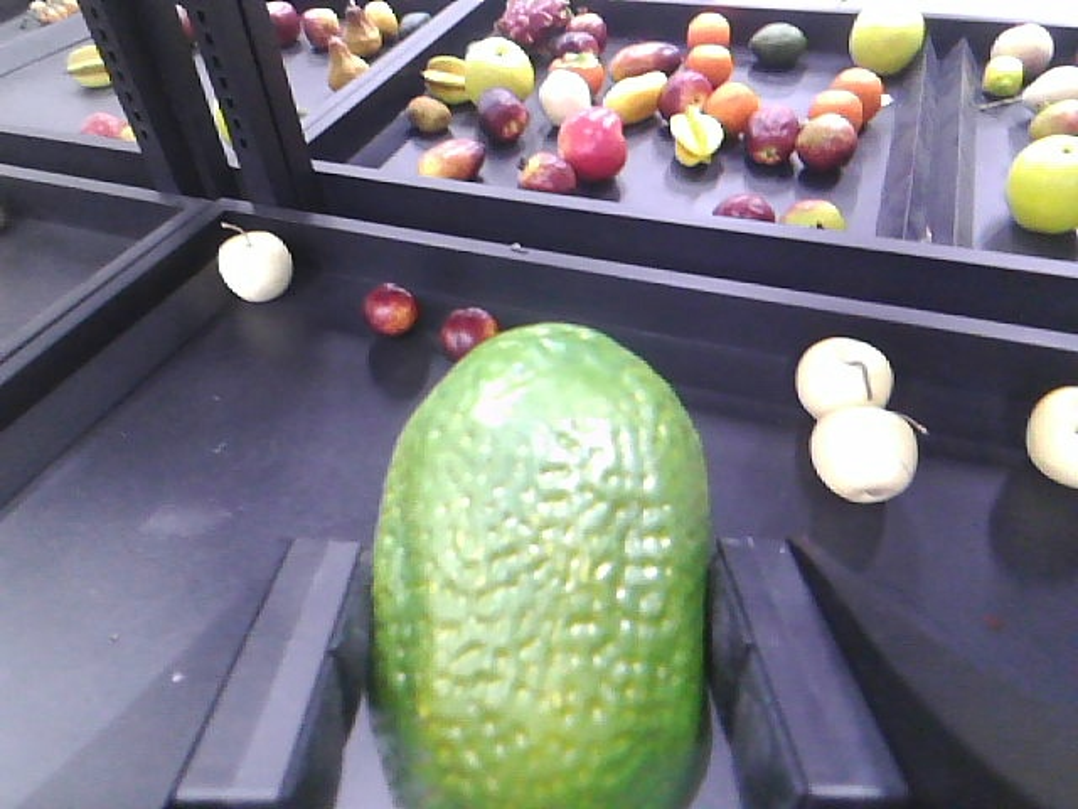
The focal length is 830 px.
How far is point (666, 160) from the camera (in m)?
1.16
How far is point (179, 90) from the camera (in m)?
1.00
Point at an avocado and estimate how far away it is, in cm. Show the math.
Location: (539, 538)
Edges: (373, 566), (708, 566)
Span in the image = 708 - 373 = 335 px
Physical span ≈ 4.9 cm
Depth = focal length · physical span / span in the image = 830 · 4.9 / 335 = 12.1 cm
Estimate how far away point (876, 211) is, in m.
1.03
